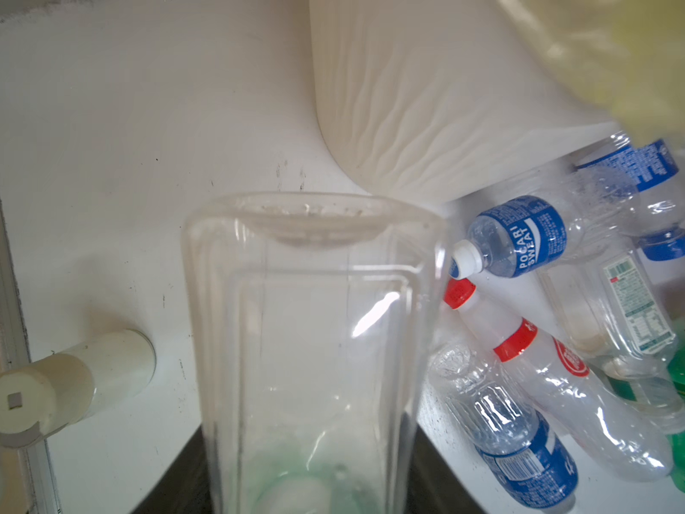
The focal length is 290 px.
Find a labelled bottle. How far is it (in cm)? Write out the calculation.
Location: (514, 440)
Edges: (476, 449), (533, 408)
Size in the image = √((533 - 476)² + (449 - 408)²) = 70 px
True size ≈ 5.7 cm
Distance = focal length · true size / size in the image = 290 · 5.7 / 70 = 23.6 cm
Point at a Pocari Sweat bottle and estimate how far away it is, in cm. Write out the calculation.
Location: (531, 229)
Edges: (452, 263), (635, 187)
Size in the image = √((635 - 452)² + (263 - 187)²) = 198 px
True size ≈ 16.9 cm
Distance = focal length · true size / size in the image = 290 · 16.9 / 198 = 24.8 cm
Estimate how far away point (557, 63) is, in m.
0.086
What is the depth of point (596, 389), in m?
0.237
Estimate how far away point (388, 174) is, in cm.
23.8
